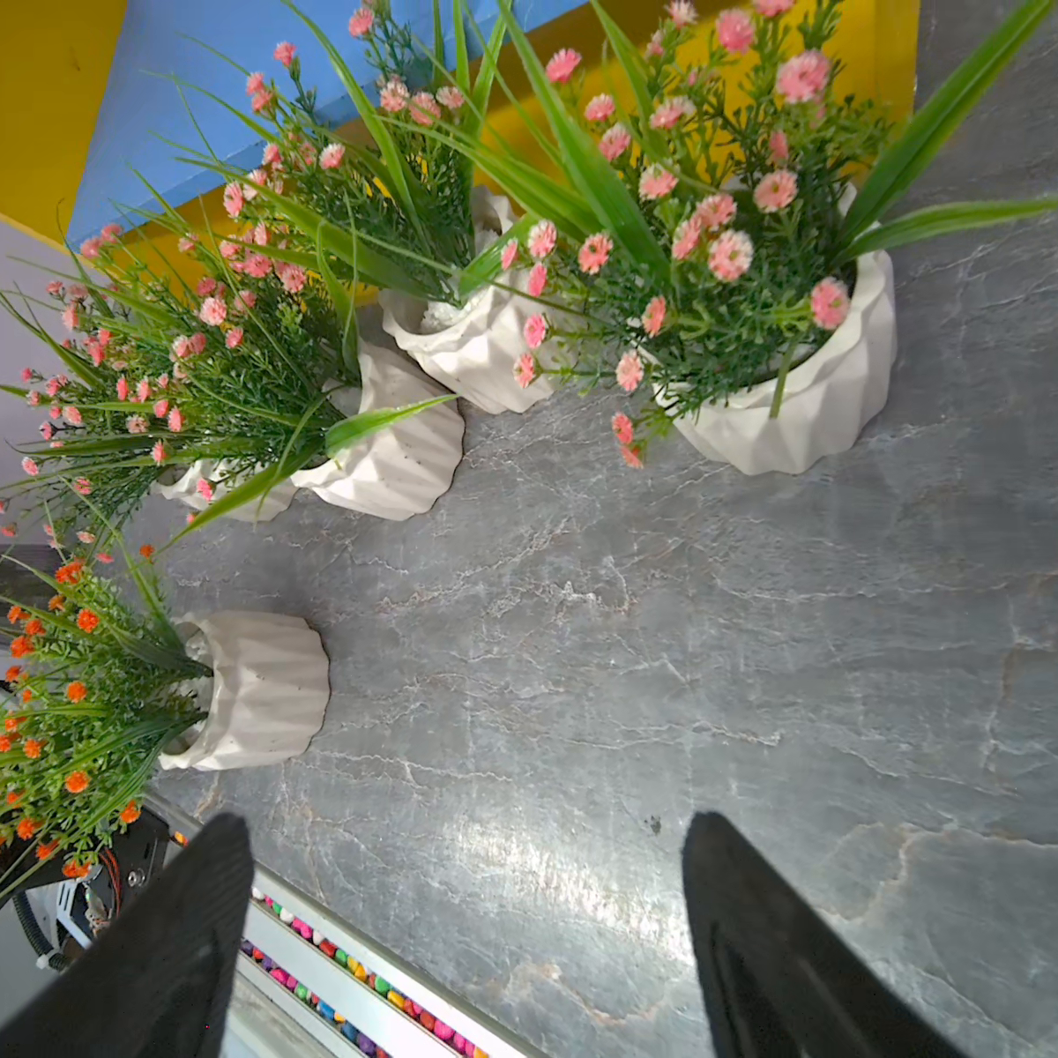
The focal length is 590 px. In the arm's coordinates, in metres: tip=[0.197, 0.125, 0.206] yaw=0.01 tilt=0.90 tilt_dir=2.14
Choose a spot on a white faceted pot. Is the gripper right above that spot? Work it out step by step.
White faceted pot: pixel (471, 350)
Spot straight below the gripper: (721, 752)
Offset right in the image ≈ -0.085 m
Offset up in the image ≈ 0.173 m
Image right, in the arm's axes = (cos(yaw), sin(yaw)) = (cos(0.01), sin(0.01)) = (1.000, 0.010)
Image up, in the arm's axes = (-sin(yaw), cos(yaw)) = (-0.010, 1.000)
Move = offset right * image right + offset up * image up = -0.085 * (1.000, 0.010) + 0.173 * (-0.010, 1.000) = (-0.087, 0.172) m
Target = tip + move = (0.197, 0.125) + (-0.087, 0.172) = (0.110, 0.297) m
Length of the move = sqrt((-0.087)^2 + 0.172^2) = 0.193 m
Lined up (within 0.02 m)? 0.193 >= 0.02, so no
